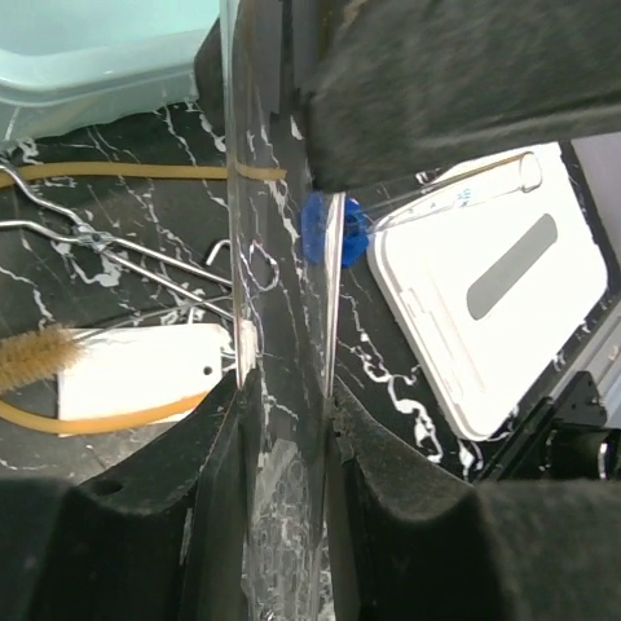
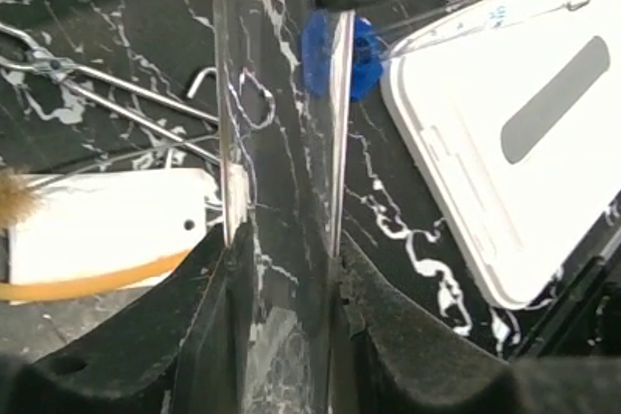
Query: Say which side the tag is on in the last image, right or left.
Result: Left.
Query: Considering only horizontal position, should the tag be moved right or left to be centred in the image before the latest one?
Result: Right.
